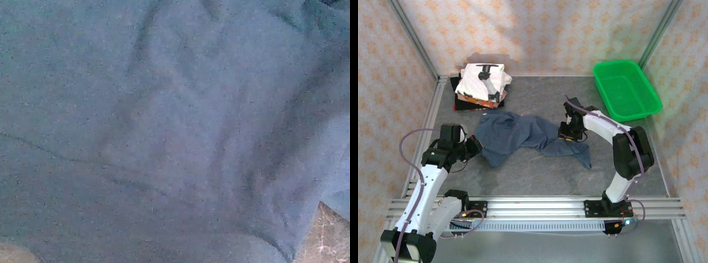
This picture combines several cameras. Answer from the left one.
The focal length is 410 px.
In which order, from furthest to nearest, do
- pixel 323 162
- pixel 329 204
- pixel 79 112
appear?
pixel 329 204
pixel 323 162
pixel 79 112

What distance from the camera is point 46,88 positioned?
0.207 m

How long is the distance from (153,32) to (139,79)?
2.6 cm

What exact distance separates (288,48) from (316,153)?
7.0 centimetres

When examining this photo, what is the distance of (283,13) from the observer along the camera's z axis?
261mm

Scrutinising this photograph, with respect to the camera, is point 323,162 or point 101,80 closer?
point 101,80

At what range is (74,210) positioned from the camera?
0.664 feet

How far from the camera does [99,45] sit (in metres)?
0.219

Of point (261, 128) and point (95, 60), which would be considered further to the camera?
point (261, 128)

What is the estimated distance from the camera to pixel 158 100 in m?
0.228

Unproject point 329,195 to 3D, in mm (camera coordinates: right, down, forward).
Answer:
(109, 45, 278)

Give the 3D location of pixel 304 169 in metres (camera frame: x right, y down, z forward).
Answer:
(0.078, 0.023, 0.241)

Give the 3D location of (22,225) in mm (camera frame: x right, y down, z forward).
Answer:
(-71, 45, 198)

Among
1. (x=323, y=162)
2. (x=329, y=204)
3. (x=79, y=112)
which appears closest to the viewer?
(x=79, y=112)

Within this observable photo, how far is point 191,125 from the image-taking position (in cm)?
23.6

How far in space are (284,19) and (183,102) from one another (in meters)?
0.089

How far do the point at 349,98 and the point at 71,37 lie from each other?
0.160 metres

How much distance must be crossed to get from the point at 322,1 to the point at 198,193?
0.150 meters

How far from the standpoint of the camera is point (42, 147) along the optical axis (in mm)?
203

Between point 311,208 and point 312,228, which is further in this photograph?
point 312,228

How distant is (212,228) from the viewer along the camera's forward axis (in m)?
0.235

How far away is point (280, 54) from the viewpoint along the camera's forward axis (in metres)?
0.260

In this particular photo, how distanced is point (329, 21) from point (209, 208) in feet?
0.470
